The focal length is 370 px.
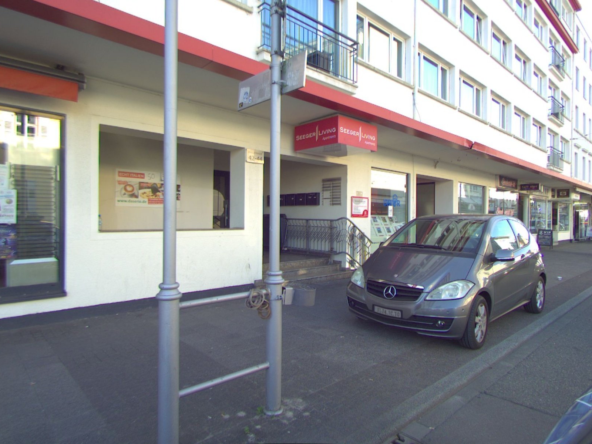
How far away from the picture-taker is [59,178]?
4.97 metres

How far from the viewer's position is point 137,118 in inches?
220

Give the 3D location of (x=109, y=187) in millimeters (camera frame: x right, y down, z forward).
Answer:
(-3692, -652, 7233)

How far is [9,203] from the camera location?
4.66 m

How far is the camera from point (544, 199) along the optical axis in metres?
21.4

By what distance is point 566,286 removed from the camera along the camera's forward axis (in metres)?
8.30

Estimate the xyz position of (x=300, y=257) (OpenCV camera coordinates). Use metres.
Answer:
(0.11, 0.83, 8.97)

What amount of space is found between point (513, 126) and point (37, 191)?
61.2 feet

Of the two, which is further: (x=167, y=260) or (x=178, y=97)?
(x=167, y=260)

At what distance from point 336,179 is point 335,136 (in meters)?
2.52

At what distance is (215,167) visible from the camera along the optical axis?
34.8ft

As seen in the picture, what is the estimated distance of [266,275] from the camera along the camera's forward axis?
761 cm

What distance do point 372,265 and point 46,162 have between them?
469 cm

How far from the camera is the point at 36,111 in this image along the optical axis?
15.6 ft

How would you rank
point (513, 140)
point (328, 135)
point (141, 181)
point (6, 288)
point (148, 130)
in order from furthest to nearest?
point (513, 140)
point (141, 181)
point (328, 135)
point (148, 130)
point (6, 288)

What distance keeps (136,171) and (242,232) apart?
8.63 ft

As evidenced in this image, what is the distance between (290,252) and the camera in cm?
1022

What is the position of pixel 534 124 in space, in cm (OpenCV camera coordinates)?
(1242, -487, 1920)

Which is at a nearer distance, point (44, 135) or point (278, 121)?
point (278, 121)

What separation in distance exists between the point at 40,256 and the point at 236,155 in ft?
11.9

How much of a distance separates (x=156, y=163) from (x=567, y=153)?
2748 centimetres

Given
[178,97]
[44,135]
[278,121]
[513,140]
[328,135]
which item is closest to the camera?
[178,97]

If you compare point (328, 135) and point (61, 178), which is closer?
point (61, 178)
